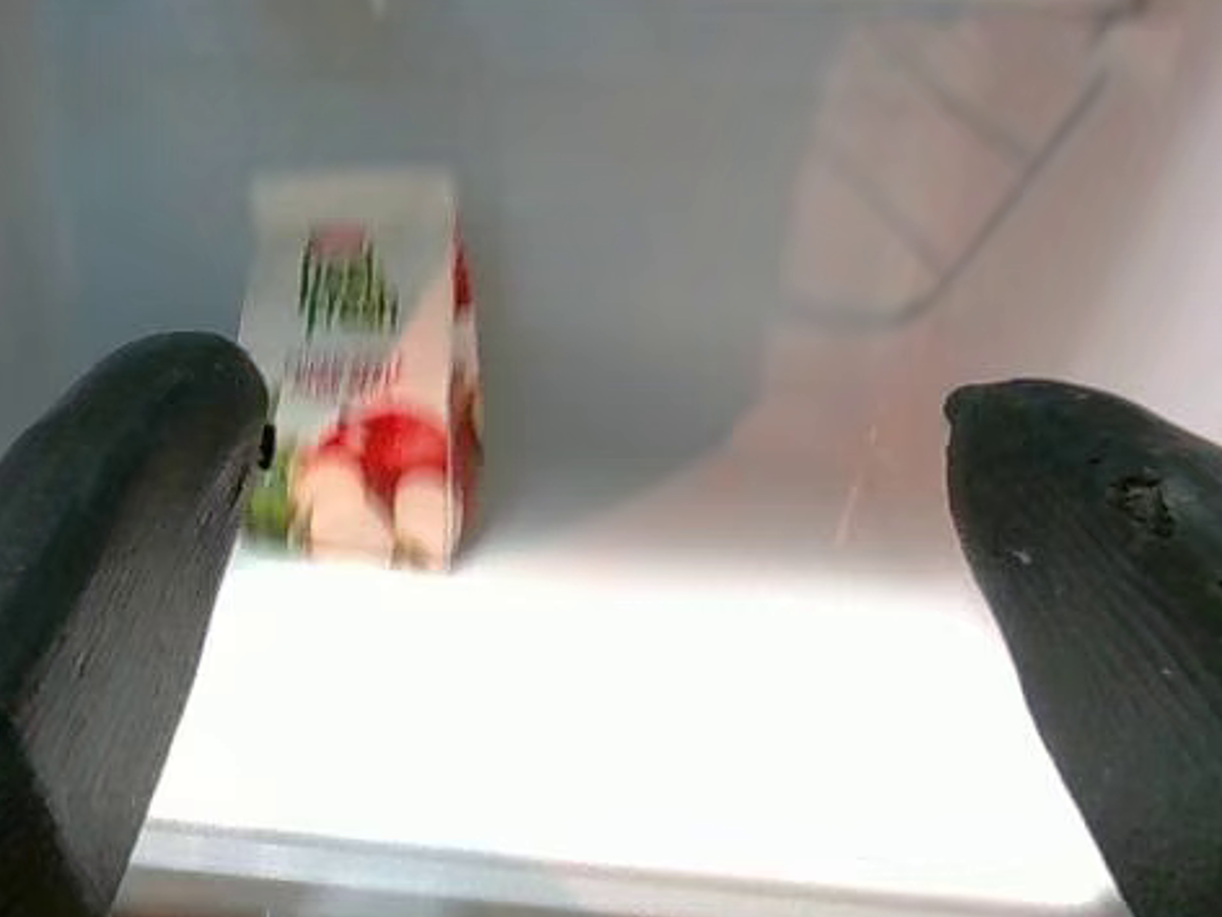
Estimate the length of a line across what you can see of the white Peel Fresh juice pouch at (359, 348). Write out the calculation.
Actual span: about 12.0 cm
Opposite edges: (355, 172), (366, 560)
Span in the image = sqrt((366 - 355)^2 + (560 - 172)^2) = 388 px
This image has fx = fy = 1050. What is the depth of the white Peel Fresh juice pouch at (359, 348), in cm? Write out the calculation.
Distance = focal length * actual span / span in the image = 1050 * 12.0 / 388 = 32.5 cm
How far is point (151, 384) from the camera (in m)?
0.083
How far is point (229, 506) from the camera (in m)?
0.094
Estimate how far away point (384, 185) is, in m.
0.323
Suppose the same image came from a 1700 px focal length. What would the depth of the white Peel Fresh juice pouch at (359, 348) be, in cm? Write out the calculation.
Distance = focal length * actual span / span in the image = 1700 * 12.0 / 388 = 52.6 cm
